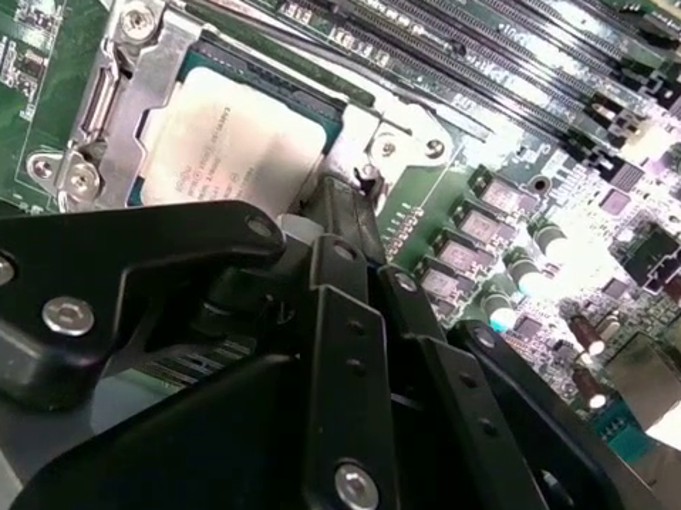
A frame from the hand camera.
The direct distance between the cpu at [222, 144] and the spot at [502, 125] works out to 74 mm.
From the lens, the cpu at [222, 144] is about 145 mm away.
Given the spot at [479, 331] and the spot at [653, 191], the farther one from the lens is the spot at [653, 191].
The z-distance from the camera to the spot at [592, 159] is 143 mm.
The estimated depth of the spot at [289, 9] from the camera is 136 mm.
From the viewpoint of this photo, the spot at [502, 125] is 152 mm away.
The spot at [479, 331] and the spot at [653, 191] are 76 mm apart.
